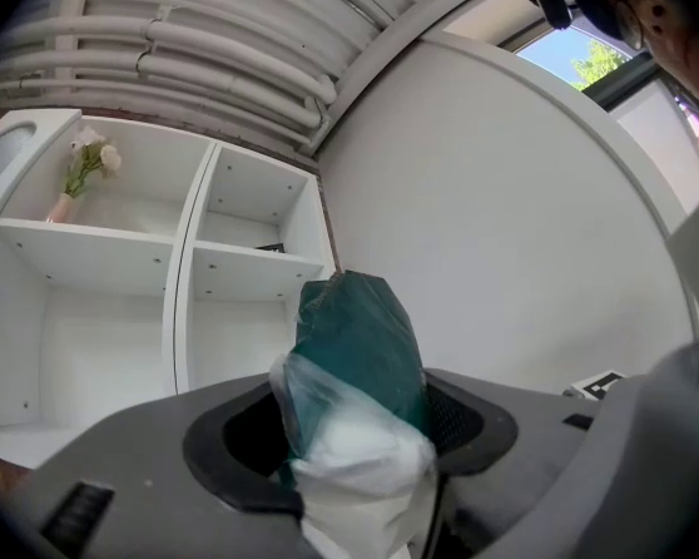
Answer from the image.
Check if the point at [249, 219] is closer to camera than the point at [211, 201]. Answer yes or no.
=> no
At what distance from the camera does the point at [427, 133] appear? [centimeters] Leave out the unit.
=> 60.1
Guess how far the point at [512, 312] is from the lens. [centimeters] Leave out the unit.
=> 40.4
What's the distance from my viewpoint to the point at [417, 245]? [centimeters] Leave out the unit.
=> 63.0
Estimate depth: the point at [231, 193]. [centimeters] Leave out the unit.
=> 48.9
